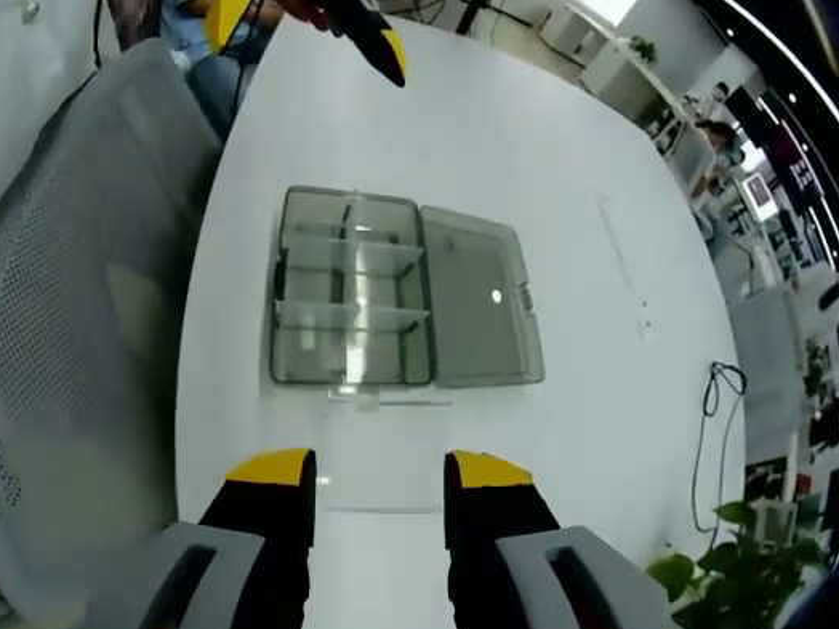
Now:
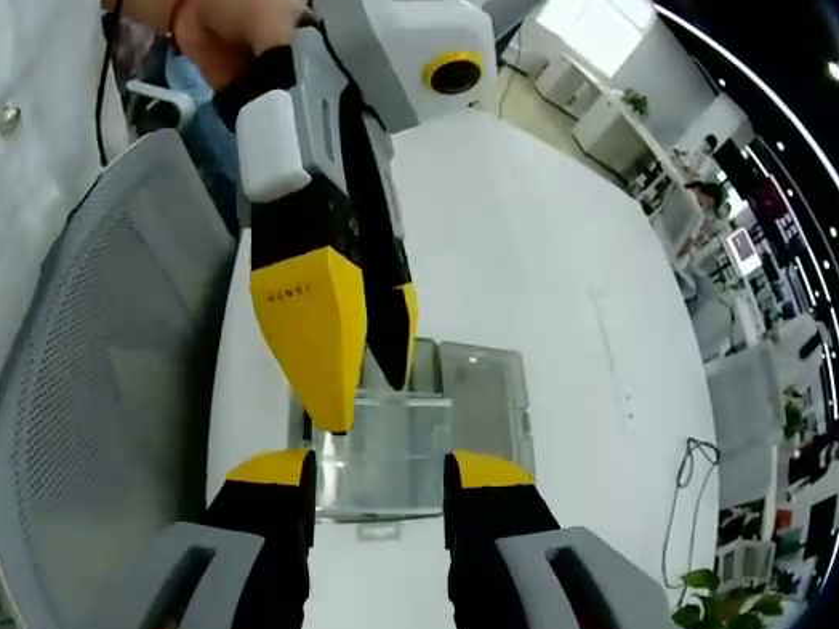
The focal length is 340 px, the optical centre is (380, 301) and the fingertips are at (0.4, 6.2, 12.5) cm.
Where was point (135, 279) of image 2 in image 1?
[124, 163]
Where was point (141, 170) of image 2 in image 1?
[134, 65]
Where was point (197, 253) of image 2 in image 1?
[184, 151]
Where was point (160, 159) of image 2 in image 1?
[152, 58]
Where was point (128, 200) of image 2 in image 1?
[121, 92]
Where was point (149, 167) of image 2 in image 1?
[141, 63]
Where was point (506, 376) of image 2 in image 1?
[502, 252]
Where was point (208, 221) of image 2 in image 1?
[195, 120]
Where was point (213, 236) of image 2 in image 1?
[200, 134]
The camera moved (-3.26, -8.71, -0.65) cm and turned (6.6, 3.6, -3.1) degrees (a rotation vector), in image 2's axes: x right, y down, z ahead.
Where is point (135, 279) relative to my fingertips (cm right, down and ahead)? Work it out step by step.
Same point in image 1: (124, 163)
Lens distortion: too large to triangulate
Depth by eye: about 20.7 cm
Right of the camera: about -18.4 cm
Down from the camera: about -1.7 cm
Offset = (right, down, depth) - fingertips = (-18.4, -1.7, 20.7) - (0.4, 6.2, 12.5) = (-18.8, -7.9, 8.2) cm
Between the fingers? no
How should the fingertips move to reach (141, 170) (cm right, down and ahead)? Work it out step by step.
Same point in image 1: (134, 65)
Lens distortion: too large to triangulate
Depth by eye: about 18.8 cm
Right of the camera: about -17.3 cm
Down from the camera: about -9.5 cm
Offset = (right, down, depth) - fingertips = (-17.3, -9.5, 18.8) - (0.4, 6.2, 12.5) = (-17.7, -15.7, 6.3) cm
Between the fingers? no
